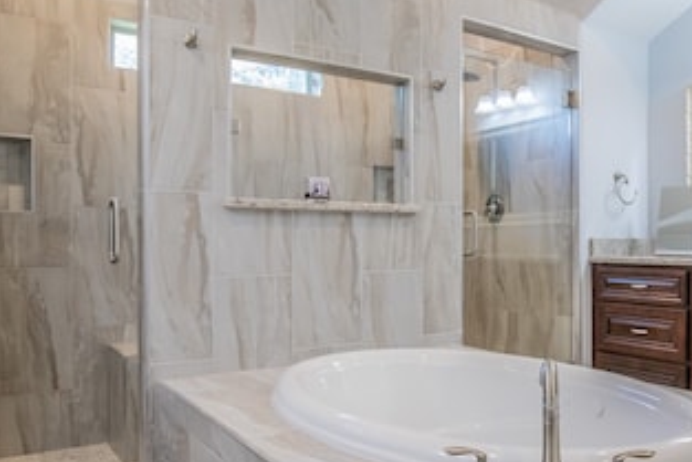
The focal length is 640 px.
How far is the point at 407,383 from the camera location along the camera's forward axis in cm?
236

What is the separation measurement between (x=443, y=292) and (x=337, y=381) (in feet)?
2.79

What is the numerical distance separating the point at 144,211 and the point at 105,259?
40.3 inches

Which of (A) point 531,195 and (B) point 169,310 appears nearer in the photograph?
(B) point 169,310

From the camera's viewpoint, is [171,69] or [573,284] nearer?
[171,69]

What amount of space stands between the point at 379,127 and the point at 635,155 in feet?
5.49

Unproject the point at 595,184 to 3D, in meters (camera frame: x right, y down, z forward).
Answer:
(1.39, -0.26, 3.38)

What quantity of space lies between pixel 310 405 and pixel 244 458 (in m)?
0.20

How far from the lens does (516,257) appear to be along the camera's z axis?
11.4 ft

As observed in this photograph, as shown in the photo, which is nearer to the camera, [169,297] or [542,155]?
[169,297]

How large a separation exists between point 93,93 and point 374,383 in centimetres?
197

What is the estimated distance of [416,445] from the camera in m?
1.34

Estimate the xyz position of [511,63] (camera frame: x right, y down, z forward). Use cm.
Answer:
(90, -90, 337)

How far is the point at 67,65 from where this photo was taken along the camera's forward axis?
3269 millimetres

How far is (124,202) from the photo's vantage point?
318 centimetres

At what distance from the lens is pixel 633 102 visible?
357 centimetres

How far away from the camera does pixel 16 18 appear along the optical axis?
3.20 meters

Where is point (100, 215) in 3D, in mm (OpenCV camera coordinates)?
(-1111, -68, 3317)

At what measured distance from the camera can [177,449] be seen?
7.03 feet

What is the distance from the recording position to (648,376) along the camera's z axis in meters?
2.96

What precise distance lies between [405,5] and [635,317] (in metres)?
1.87
